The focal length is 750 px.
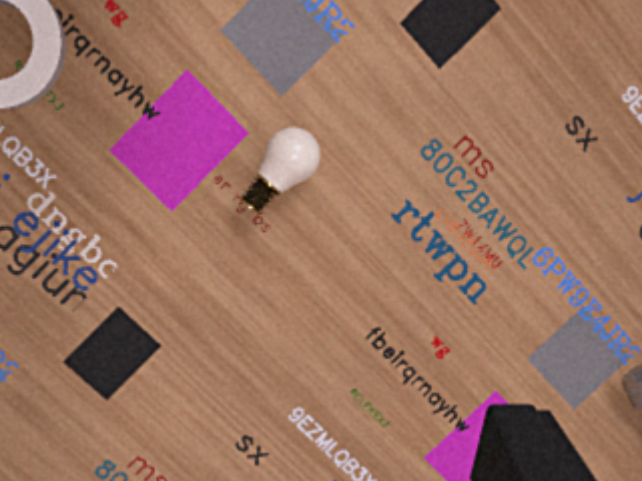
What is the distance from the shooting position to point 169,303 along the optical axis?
1.115 ft

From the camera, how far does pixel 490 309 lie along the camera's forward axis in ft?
1.232

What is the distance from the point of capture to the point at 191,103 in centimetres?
32.9

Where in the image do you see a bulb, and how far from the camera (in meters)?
(283,167), 0.320 meters

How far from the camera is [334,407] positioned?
0.366m

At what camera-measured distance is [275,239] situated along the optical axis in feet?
1.137
